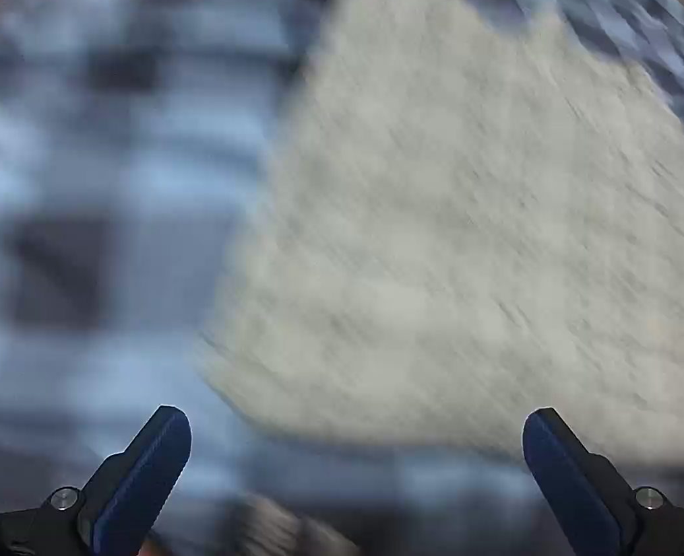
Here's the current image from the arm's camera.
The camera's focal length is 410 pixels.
est. distance the spot at (649, 45) to the thin black check @ (517, 243) ... 51.6 centimetres.
the spot at (151, 475)-the thin black check @ (517, 243) closer to camera ... The spot at (151, 475).
farther object (the spot at (73, 104) | the spot at (194, 486)) ... The spot at (73, 104).
farther object (the spot at (145, 140) | the spot at (139, 400)) ... The spot at (145, 140).
estimated depth of the spot at (500, 113) ... 21.9 centimetres.
